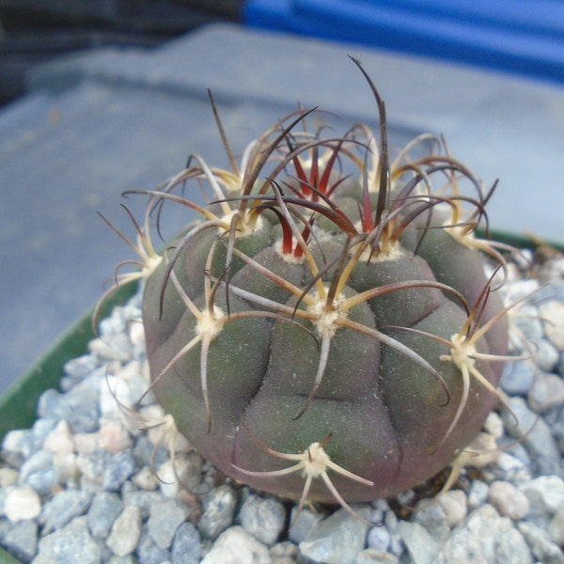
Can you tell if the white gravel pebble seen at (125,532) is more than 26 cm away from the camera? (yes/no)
No.
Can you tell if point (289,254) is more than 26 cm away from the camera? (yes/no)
No.
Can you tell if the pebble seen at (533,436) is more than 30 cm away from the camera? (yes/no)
No.
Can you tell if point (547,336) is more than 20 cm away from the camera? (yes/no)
No.
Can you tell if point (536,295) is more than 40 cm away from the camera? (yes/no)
No.
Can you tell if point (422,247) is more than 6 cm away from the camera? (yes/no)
Yes.
